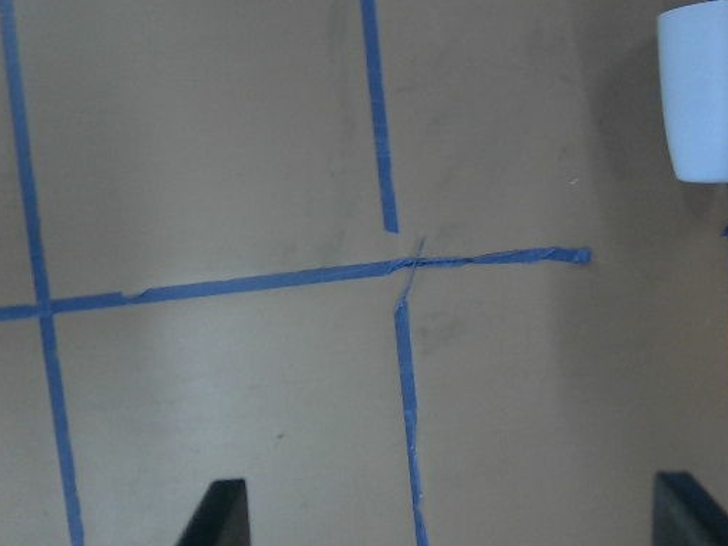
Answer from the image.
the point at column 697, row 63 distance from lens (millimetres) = 391
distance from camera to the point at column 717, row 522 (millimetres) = 120
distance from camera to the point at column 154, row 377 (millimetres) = 472
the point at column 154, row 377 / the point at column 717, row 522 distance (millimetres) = 411
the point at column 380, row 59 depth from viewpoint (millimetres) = 448
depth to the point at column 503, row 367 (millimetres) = 464
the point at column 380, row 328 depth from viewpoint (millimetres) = 464
